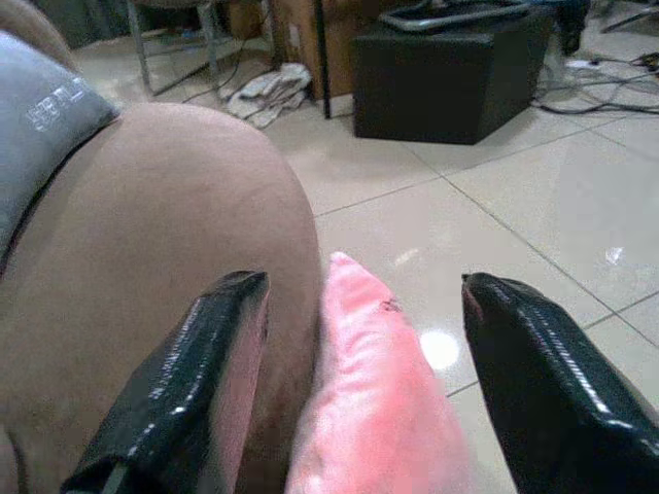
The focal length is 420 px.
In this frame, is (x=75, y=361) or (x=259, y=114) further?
(x=259, y=114)

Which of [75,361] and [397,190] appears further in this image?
[397,190]

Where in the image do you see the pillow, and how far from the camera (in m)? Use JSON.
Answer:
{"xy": [377, 401], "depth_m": 0.335}

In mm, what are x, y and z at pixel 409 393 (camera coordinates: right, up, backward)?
(66, -123, -360)

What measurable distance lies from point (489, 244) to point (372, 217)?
0.275 meters

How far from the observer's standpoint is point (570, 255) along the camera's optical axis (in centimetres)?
89.5

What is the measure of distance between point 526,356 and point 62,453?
327 millimetres

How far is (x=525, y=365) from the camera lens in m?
0.072

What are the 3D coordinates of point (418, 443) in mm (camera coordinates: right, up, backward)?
(73, -163, -354)

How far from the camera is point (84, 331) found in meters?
0.346

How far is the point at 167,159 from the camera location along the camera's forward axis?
1.727ft

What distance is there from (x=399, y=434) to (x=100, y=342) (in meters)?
0.251

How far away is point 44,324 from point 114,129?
0.353 meters

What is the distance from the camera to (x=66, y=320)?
0.355m

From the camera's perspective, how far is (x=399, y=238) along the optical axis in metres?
0.963

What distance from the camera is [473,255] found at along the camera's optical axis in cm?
91.1

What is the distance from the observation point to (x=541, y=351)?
0.223 ft
